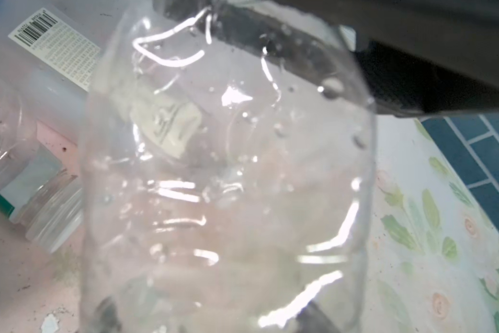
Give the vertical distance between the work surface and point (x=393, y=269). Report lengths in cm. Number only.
0
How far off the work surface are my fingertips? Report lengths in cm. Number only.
14
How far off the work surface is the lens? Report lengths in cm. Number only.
24
